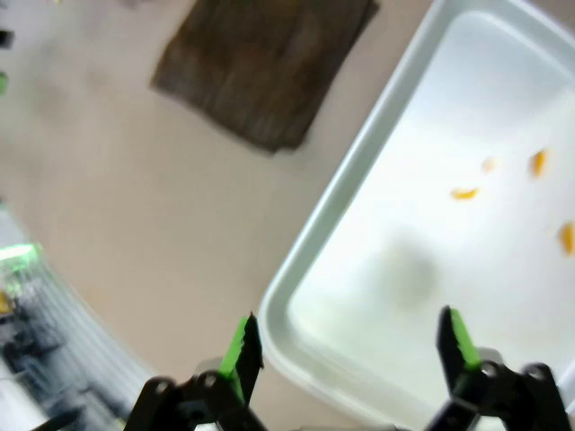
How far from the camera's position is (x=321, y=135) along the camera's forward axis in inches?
9.49

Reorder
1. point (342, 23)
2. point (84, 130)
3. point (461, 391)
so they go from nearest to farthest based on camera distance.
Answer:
point (461, 391)
point (342, 23)
point (84, 130)

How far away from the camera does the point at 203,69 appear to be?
0.249 metres

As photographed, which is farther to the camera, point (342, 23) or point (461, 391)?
point (342, 23)

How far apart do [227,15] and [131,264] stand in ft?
0.834

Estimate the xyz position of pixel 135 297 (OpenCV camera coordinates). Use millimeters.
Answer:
(-152, 74, 309)

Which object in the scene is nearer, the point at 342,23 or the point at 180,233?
the point at 342,23

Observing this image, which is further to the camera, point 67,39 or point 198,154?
point 67,39

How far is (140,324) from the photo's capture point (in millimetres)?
311

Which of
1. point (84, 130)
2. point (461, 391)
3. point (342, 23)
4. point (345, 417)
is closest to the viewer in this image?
point (461, 391)

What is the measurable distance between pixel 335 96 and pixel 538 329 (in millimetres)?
251

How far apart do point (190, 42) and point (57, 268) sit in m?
0.315

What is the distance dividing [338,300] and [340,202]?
0.076m

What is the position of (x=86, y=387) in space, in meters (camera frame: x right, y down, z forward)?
(-1.173, 0.969, 1.546)

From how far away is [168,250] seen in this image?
0.290 m

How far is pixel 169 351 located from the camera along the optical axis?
0.303 metres

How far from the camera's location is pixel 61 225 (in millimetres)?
338

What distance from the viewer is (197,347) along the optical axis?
0.292 metres

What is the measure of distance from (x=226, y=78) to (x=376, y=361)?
0.257 meters

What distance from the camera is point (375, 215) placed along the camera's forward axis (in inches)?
9.22

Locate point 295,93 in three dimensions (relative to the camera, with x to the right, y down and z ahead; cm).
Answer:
(0.9, -9.8, 23.1)

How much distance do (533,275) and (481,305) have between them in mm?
50

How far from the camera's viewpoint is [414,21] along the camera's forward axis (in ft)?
0.698
